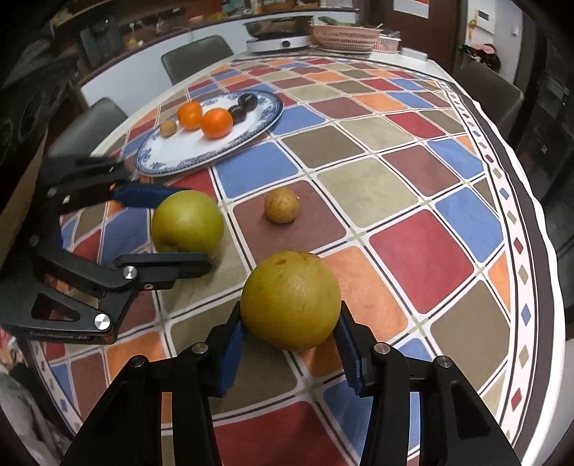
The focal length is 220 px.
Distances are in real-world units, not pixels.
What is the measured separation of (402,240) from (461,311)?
70mm

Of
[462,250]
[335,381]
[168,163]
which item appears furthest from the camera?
[168,163]

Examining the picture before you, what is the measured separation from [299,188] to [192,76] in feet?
2.386

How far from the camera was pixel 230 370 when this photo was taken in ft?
0.248

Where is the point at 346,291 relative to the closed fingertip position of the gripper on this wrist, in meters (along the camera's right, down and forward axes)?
(0.034, -0.009, 0.005)

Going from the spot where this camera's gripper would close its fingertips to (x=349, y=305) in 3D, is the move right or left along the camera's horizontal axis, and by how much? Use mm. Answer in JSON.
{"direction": "right", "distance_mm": 35}

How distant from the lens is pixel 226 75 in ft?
1.439

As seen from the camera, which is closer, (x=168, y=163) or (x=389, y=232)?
(x=389, y=232)

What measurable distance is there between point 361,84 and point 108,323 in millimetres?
464

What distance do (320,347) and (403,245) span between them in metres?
0.092

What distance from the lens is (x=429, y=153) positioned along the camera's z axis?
197mm

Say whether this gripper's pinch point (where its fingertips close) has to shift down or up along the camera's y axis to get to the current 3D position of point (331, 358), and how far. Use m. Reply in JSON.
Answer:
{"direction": "down", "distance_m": 0.027}

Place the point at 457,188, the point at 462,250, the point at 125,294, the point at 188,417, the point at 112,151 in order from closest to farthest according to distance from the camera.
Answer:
the point at 188,417 < the point at 125,294 < the point at 462,250 < the point at 457,188 < the point at 112,151

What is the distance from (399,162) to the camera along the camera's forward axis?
19.1cm

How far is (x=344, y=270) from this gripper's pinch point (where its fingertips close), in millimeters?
42

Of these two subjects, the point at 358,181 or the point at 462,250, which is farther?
the point at 358,181

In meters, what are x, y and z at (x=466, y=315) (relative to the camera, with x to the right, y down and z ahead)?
(0.123, 0.048, 0.113)

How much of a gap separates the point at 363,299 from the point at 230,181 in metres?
0.154

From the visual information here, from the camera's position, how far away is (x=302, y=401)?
0.337 feet

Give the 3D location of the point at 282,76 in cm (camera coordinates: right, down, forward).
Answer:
(-1.7, -35.7, 36.2)

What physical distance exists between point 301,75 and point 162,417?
54.5 centimetres

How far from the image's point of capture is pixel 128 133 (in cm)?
34.1

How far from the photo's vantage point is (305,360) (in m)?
0.116

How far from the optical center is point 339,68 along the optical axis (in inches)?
15.00

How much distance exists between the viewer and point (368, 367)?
0.224ft

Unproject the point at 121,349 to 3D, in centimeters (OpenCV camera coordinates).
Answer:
(-13.3, 8.0, 12.3)

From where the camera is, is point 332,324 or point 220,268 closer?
point 332,324
